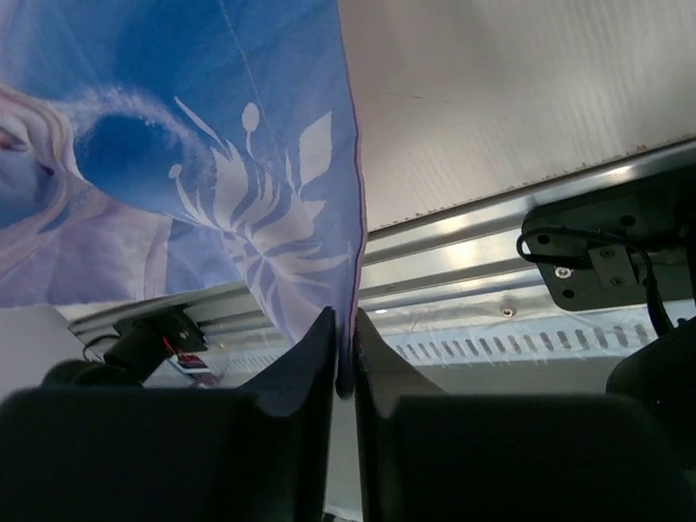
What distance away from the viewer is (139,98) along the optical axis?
0.278m

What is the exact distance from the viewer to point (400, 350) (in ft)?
1.200

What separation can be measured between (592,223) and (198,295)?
1.287 feet

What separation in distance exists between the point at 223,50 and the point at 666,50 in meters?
0.211

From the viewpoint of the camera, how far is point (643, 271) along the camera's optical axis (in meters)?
0.227

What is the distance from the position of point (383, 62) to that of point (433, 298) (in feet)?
0.542

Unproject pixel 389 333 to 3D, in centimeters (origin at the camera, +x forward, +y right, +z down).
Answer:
(35.9, 3.4, 6.1)

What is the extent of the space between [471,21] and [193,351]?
1.630 feet

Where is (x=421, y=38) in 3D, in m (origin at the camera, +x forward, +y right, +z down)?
(0.207, 0.035, -0.109)

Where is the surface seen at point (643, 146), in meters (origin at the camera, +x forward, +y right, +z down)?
(0.194, 0.136, -0.053)

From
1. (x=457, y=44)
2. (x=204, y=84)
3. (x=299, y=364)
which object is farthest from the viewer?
(x=204, y=84)

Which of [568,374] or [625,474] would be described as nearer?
[625,474]

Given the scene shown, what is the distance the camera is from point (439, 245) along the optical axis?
0.919ft

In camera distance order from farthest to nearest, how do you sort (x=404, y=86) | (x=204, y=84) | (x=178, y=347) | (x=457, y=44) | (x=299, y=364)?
(x=178, y=347)
(x=204, y=84)
(x=404, y=86)
(x=457, y=44)
(x=299, y=364)

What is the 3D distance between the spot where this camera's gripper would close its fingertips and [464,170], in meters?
0.134

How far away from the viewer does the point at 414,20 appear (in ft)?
0.666

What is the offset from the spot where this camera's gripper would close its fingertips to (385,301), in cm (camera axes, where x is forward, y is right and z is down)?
(18.8, 3.1, 1.5)

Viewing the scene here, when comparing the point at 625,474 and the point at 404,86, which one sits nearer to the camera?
the point at 625,474

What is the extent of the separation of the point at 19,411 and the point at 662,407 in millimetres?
149

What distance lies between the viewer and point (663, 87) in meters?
0.178

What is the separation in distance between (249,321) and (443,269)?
24.7cm

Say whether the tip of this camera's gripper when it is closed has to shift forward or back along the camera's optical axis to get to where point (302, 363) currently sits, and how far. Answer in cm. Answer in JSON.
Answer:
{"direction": "back", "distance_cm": 5.8}

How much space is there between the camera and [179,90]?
0.859ft

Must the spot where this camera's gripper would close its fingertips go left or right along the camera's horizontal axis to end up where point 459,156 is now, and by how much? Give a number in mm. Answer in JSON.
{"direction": "right", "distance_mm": 64}

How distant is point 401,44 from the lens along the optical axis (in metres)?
0.213

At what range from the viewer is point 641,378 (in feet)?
0.428

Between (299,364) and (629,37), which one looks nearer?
(299,364)
